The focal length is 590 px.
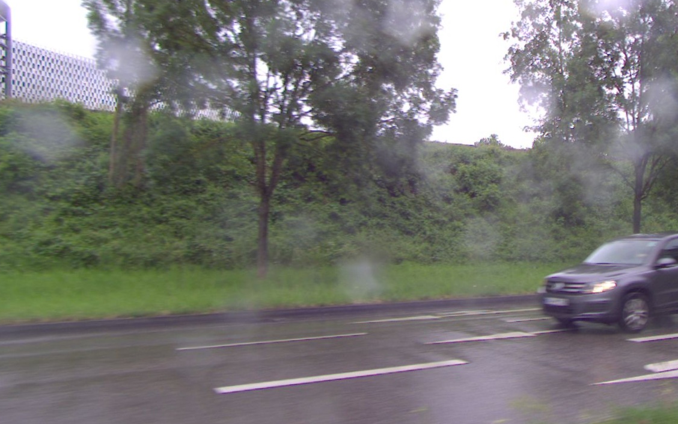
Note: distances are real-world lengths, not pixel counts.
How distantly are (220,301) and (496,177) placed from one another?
21.0 meters

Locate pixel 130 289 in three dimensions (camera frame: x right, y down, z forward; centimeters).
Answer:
(-445, 163, 1380)

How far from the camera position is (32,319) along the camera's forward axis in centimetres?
1101

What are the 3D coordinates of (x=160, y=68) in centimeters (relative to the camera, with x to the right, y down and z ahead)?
(-395, -311, 1433)

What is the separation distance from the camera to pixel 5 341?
11041mm

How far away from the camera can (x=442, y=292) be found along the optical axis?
46.2 ft

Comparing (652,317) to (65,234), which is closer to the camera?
(652,317)

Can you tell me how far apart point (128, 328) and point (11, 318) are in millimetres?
1797

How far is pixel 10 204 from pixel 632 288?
18.8 metres

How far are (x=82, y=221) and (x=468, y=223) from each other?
14.6m

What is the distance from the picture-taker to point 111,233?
19764mm

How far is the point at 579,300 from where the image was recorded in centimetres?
970

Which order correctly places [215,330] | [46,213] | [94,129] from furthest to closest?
1. [94,129]
2. [46,213]
3. [215,330]

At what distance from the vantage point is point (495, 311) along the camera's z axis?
15048 mm

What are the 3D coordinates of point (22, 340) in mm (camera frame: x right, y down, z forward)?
(-5331, 2130, 11169)

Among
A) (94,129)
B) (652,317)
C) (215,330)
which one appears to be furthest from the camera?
(94,129)

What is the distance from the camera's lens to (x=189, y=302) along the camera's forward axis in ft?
40.3

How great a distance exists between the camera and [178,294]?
13.0 m

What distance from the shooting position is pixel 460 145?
31465 mm

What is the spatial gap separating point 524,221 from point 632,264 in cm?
1776

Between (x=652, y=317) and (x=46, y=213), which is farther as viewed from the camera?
(x=46, y=213)

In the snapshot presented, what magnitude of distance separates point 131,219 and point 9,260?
4502 mm

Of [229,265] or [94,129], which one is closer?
[229,265]
